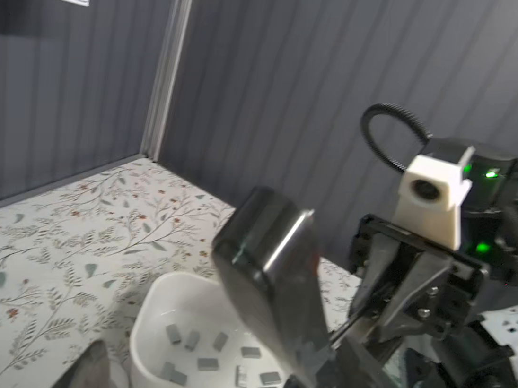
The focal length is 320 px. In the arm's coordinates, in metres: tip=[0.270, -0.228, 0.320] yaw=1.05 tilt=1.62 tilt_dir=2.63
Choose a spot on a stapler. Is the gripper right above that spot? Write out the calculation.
Stapler: pixel (269, 264)
Going straight down, the gripper lands at: (219, 358)
Offset right in the picture ≈ 0.006 m
Offset up in the picture ≈ 0.004 m
Picture right, in the arm's axes = (cos(yaw), sin(yaw)) = (cos(1.05), sin(1.05)) = (0.498, 0.867)
Picture up, in the arm's axes = (-sin(yaw), cos(yaw)) = (-0.867, 0.498)
Move = offset right · picture right + offset up · picture up = 0.006 · (0.498, 0.867) + 0.004 · (-0.867, 0.498) = (0.000, 0.007) m
Goal = tip + move = (0.270, -0.228) + (0.000, 0.007) = (0.270, -0.221) m
Length of the move = √(0.000² + 0.007²) = 0.007 m
Lined up (within 0.02 m)? 0.007 < 0.02, so yes
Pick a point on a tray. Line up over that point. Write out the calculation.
Tray: pixel (160, 386)
Going straight down, the gripper lands at: (219, 358)
Offset right in the picture ≈ 0.001 m
Offset up in the picture ≈ 0.155 m, ignoring height (the point only appears below the landing spot because of the viewpoint)
Picture right, in the arm's axes = (cos(yaw), sin(yaw)) = (cos(1.05), sin(1.05)) = (0.498, 0.867)
Picture up, in the arm's axes = (-sin(yaw), cos(yaw)) = (-0.867, 0.498)
Move = offset right · picture right + offset up · picture up = 0.001 · (0.498, 0.867) + 0.155 · (-0.867, 0.498) = (-0.134, 0.078) m
Goal = tip + move = (0.270, -0.228) + (-0.134, 0.078) = (0.136, -0.150) m
Length of the move = √((-0.134)² + 0.078²) = 0.155 m
Already lined up (within 0.02 m)? 0.155 ≥ 0.02, so no
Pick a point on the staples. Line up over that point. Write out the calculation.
Staples: pixel (207, 364)
Going straight down, the gripper lands at: (219, 358)
Offset right in the picture ≈ 0.064 m, ignoring height (the point only appears left of the landing spot because of the viewpoint)
Offset up in the picture ≈ 0.234 m
Picture right, in the arm's axes = (cos(yaw), sin(yaw)) = (cos(1.05), sin(1.05)) = (0.498, 0.867)
Picture up, in the arm's axes = (-sin(yaw), cos(yaw)) = (-0.867, 0.498)
Move = offset right · picture right + offset up · picture up = 0.064 · (0.498, 0.867) + 0.234 · (-0.867, 0.498) = (-0.171, 0.172) m
Goal = tip + move = (0.270, -0.228) + (-0.171, 0.172) = (0.099, -0.056) m
Length of the move = √((-0.171)² + 0.172²) = 0.243 m
Already lined up (within 0.02 m)? 0.243 ≥ 0.02, so no
